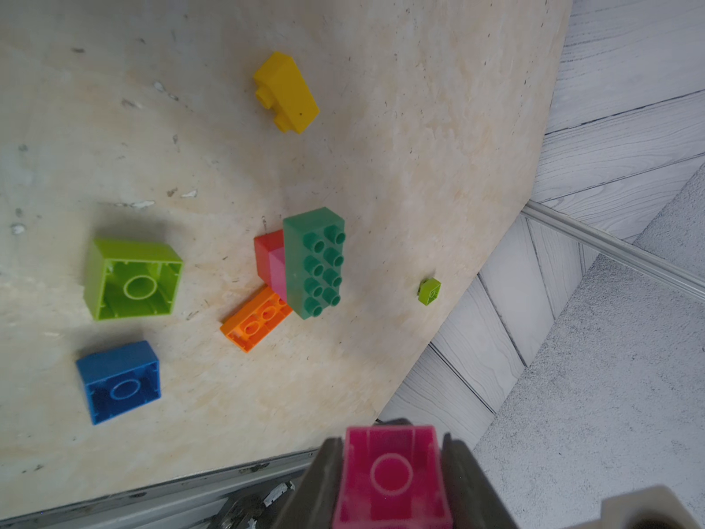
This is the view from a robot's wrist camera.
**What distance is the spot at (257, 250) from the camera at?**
roughly 22 cm

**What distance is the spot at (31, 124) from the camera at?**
roughly 13 cm

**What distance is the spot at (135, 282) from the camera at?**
roughly 16 cm

